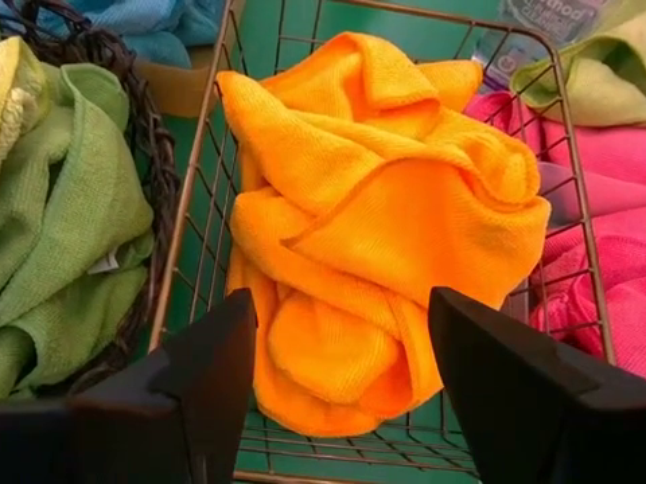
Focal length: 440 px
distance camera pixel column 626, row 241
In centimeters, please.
32 centimeters

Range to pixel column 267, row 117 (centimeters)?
25 centimeters

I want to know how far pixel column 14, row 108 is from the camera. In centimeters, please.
17 centimeters

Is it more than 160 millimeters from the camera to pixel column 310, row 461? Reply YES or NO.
YES

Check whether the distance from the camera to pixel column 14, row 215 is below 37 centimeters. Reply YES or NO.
YES

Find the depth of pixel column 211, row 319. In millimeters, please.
86 millimeters

